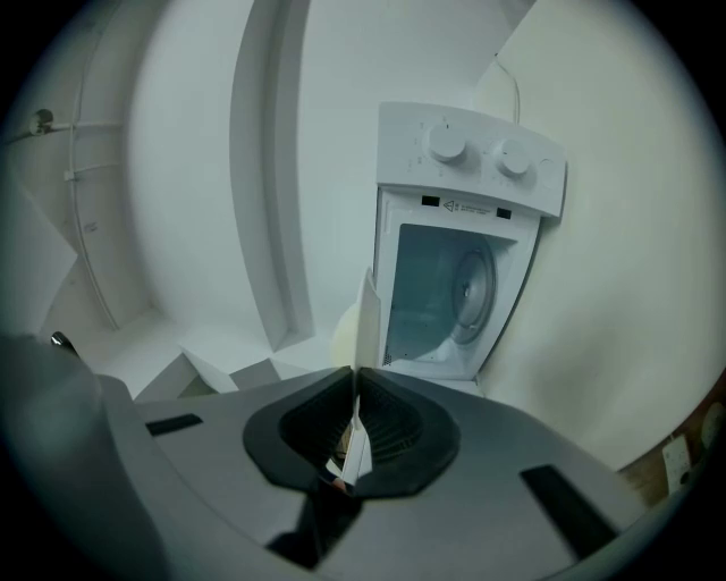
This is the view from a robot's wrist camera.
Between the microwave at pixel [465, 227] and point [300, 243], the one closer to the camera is the microwave at pixel [465, 227].
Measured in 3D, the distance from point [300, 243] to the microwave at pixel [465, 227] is 58.6 centimetres.
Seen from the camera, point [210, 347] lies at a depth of 70.9 centimetres.
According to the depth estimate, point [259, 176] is 52.1 centimetres from the camera.
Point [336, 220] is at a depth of 57.1 centimetres.
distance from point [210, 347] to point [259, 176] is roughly 87.4 centimetres
